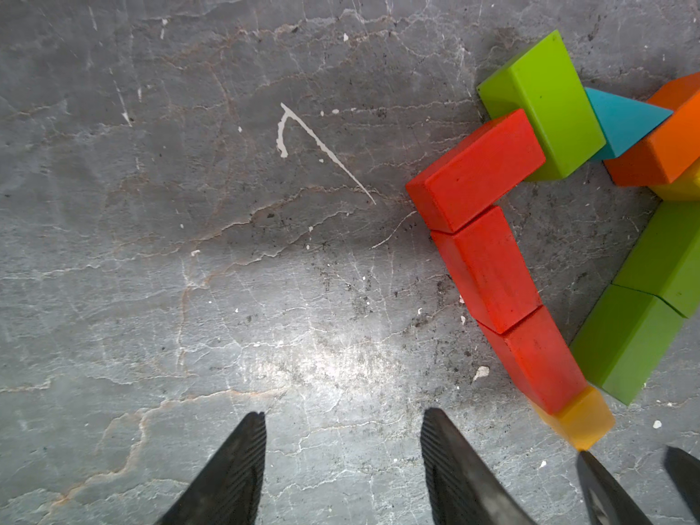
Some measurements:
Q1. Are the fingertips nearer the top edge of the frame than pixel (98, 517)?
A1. Yes.

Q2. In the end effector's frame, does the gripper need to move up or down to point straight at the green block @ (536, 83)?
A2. In the gripper frame, the vertical direction toward the green block @ (536, 83) is up.

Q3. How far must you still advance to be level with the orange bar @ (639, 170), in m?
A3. Still 0.116 m.

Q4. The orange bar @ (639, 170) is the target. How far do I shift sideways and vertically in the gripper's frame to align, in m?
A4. Aligning the claw with the orange bar @ (639, 170) in the gripper's frame takes 0.170 m to the right and 0.053 m up.

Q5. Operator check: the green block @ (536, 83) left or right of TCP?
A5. From what I can see, right.

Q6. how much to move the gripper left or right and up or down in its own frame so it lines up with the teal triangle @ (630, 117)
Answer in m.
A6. Go 0.147 m to the right and 0.080 m up.

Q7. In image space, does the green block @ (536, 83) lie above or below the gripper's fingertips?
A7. In the image, the green block @ (536, 83) is above the gripper's fingertips.

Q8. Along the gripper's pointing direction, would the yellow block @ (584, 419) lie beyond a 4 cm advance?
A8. Yes.

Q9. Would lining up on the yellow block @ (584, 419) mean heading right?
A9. Yes.

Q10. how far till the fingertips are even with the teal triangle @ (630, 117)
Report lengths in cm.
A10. Roughly 10.8 cm.

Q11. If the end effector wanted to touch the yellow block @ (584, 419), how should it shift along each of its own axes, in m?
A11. Measured from the fingertips in gripper coordinates, the yellow block @ (584, 419) lies 0.141 m to the right, 0.069 m down and 0.057 m forward.

